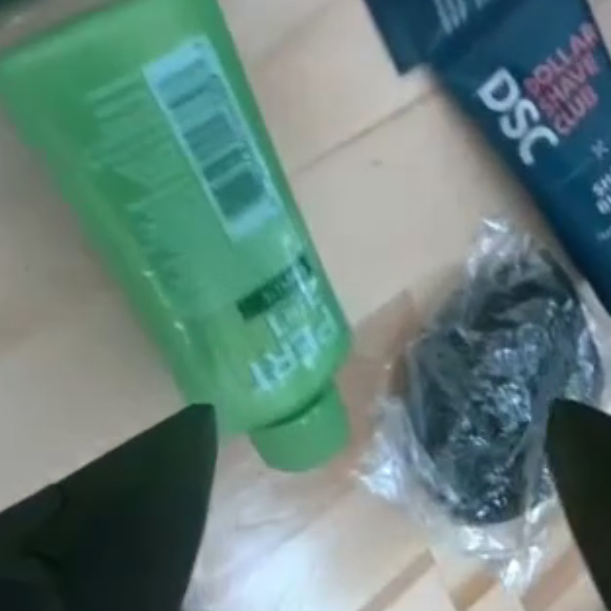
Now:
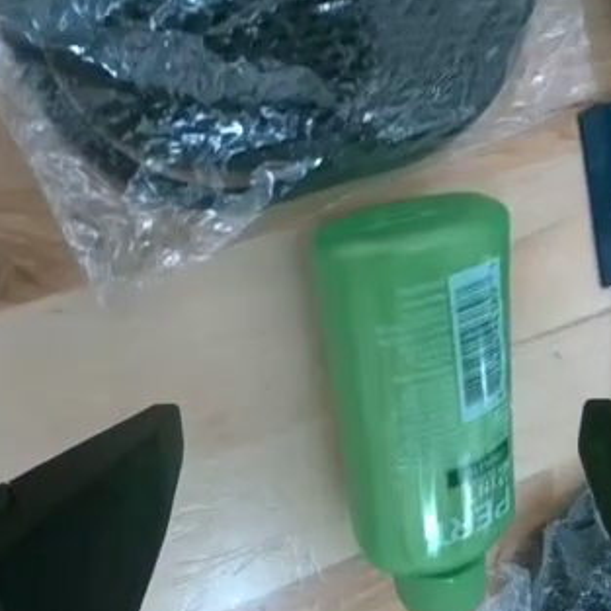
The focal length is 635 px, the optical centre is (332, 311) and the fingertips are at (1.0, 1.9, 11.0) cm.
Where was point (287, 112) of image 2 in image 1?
out of view
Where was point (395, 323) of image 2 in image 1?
[97, 138]
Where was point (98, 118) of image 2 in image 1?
out of view
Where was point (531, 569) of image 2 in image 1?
[403, 394]
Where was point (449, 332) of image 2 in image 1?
[170, 136]
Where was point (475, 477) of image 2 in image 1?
[274, 302]
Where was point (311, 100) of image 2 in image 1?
out of view
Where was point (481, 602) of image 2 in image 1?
[356, 440]
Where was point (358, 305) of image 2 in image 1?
[48, 129]
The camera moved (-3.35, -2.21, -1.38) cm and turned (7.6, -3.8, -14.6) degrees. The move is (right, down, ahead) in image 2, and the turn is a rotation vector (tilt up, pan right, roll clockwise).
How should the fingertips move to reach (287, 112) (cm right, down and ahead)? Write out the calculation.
Match in image 1: out of view, so can't triangulate
Depth ≈ 11.0 cm
Right of the camera = (x - centre x) · depth / focal length = (287 - 332) · 11.0 / 635 = -0.8 cm
Down from the camera = (y - centre y) · depth / focal length = (112 - 311) · 11.0 / 635 = -3.4 cm
Offset = (right, down, depth) - fingertips = (-0.8, -3.4, 11.0) - (1.0, 1.9, 11.0) = (-1.8, -5.3, 0.0) cm
Between the fingers? no
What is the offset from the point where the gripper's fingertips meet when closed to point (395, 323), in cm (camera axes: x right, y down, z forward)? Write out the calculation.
Match in image 1: (97, 138)
Lens distortion: small
Without the rotation = (97, 138) rotated by (-7.6, 3.8, 14.6) degrees = (188, 182)
Disparity in x = 188 - 395 = -207 px
Pixels from centre = 188 - 332 = -144 px
Depth = (focal length · move right - pixels from centre · move ahead) / disparity = (635 · (-3.35) - (-144) · (-1.38)) / (-207) = (-2127.25 - 198.72) / (-207) = -2325.97 / (-207) = 11.2 cm
Right of the camera = (x - centre x) · depth / focal length = (395 - 332) · 11.2 / 635 = 1.1 cm
Down from the camera = (y - centre y) · depth / focal length = (323 - 311) · 11.2 / 635 = 0.2 cm
Offset = (right, down, depth) - fingertips = (1.1, 0.2, 11.2) - (1.0, 1.9, 11.0) = (0.1, -1.7, 0.2) cm
Between the fingers? maybe
